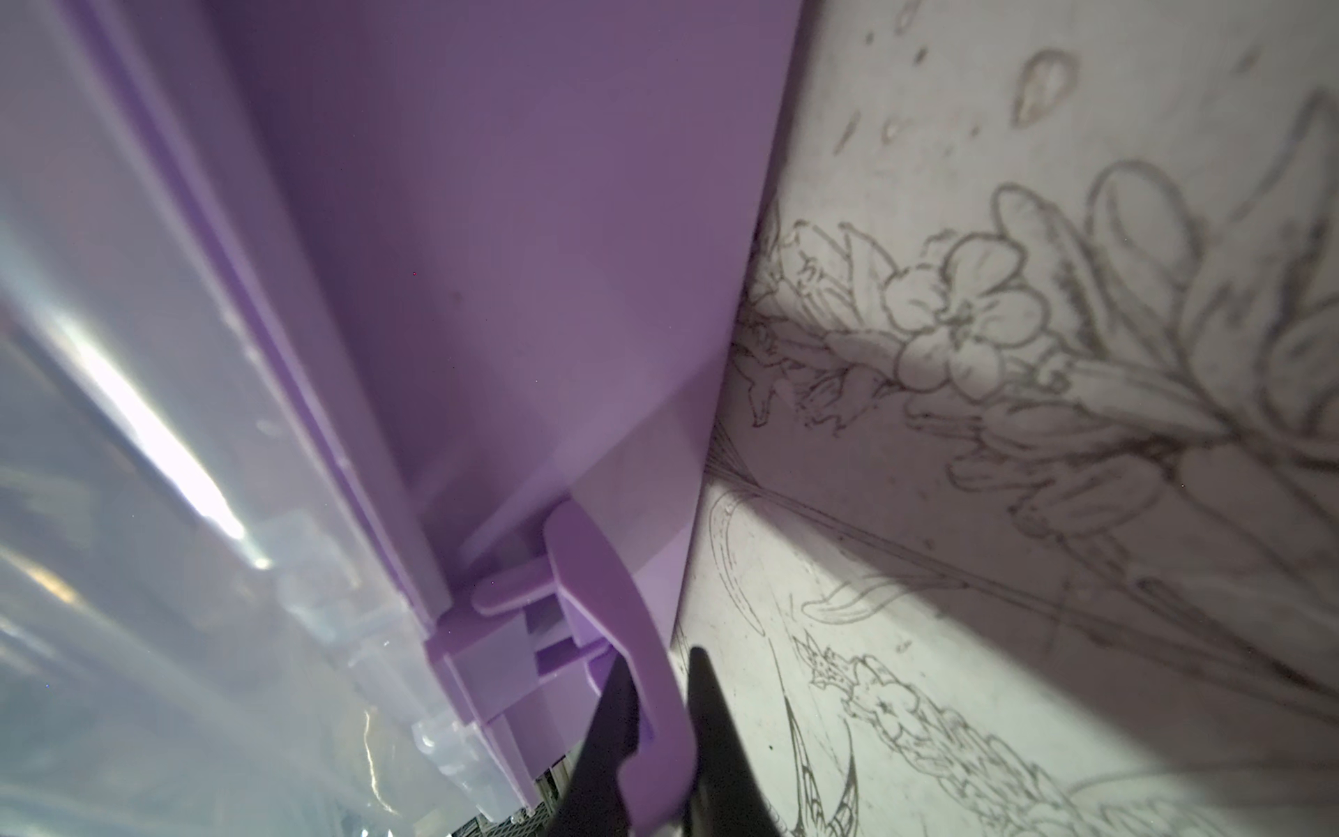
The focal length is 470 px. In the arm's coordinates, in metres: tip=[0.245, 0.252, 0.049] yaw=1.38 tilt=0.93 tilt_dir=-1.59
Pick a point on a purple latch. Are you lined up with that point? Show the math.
Purple latch: at (602, 620)
Where the gripper would land if lowered straight down: (798, 569)
Error right in the picture ≈ -0.007 m
Error up in the picture ≈ 0.019 m (measured parallel to the ground, though from here the point appears below the landing spot)
Picture right, in the arm's axes = (cos(yaw), sin(yaw)) = (cos(1.38), sin(1.38)) = (0.190, 0.982)
Picture up, in the arm's axes = (-sin(yaw), cos(yaw)) = (-0.982, 0.190)
Move = error right × picture right + error up × picture up = -0.007 × (0.190, 0.982) + 0.019 × (-0.982, 0.190) = (-0.020, -0.003) m
New position = tip + move = (0.245, 0.252) + (-0.020, -0.003) = (0.225, 0.249) m
Length of the move = √((-0.020)² + (-0.003)²) = 0.02022 m
Lined up (within 0.02 m)? 0.02022 ≥ 0.02, so no
